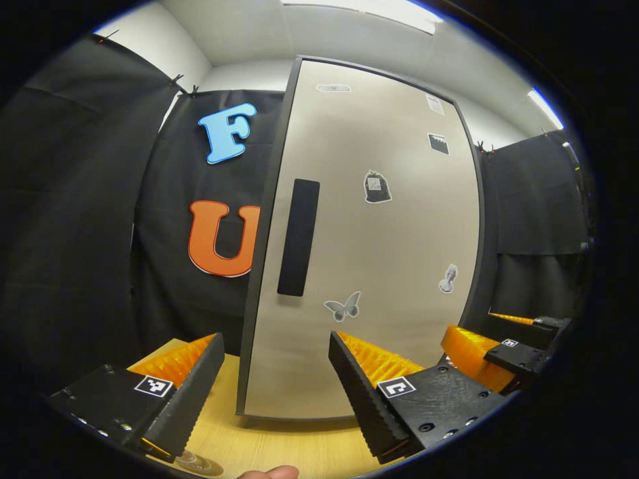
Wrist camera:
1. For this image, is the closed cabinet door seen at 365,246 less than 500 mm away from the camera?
yes
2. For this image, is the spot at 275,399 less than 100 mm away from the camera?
no
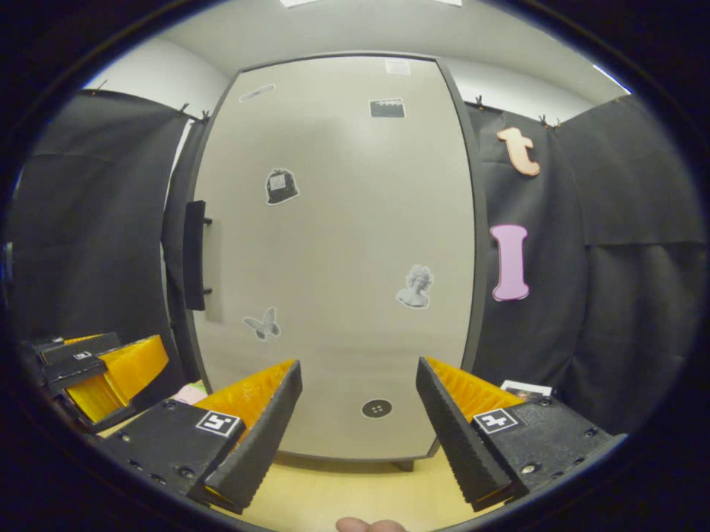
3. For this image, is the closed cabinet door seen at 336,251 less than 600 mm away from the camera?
yes
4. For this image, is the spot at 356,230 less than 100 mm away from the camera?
no
